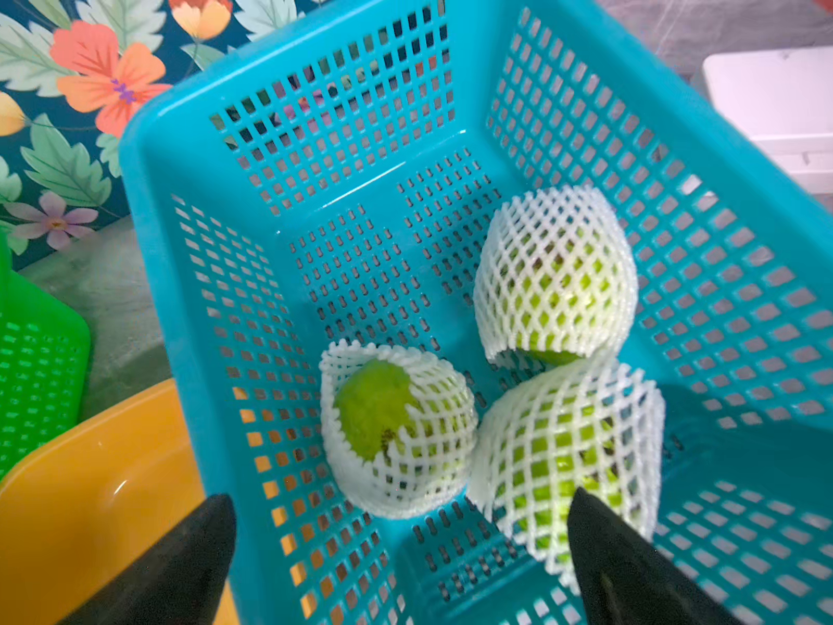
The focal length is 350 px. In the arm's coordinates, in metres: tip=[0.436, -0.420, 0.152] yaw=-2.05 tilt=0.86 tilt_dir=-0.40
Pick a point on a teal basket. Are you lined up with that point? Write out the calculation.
Teal basket: pixel (178, 227)
Going straight down, the gripper lands at: (422, 494)
Error right in the image ≈ -0.125 m
Error up in the image ≈ 0.122 m
Image right, in the arm's axes = (cos(yaw), sin(yaw)) = (cos(-2.05), sin(-2.05)) = (-0.461, -0.887)
Image up, in the arm's axes = (-sin(yaw), cos(yaw)) = (0.887, -0.461)
Move = error right × image right + error up × image up = -0.125 × (-0.461, -0.887) + 0.122 × (0.887, -0.461) = (0.166, 0.055) m
New position = tip + move = (0.436, -0.420) + (0.166, 0.055) = (0.602, -0.365) m
Distance to move = √(0.166² + 0.055²) = 0.175 m
Lined up (within 0.02 m)? 0.175 ≥ 0.02, so no
